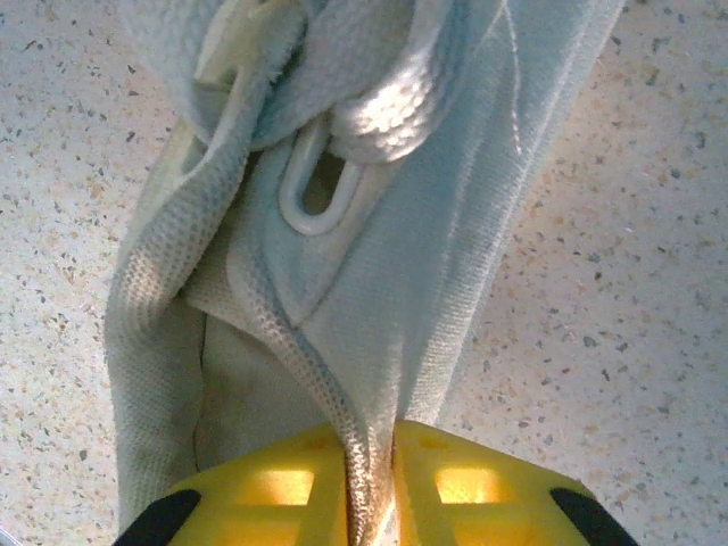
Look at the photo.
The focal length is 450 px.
(1) Of the point at column 287, row 413 and the point at column 705, row 137, is the latter farther from the camera? True or false?
Solution: true
(2) the camera and the point at column 346, row 466 more than 10 centimetres apart? True or false?
Solution: false
(3) Need depth of the point at column 342, row 334 from the camera.
Solution: Close to 7.6 centimetres.
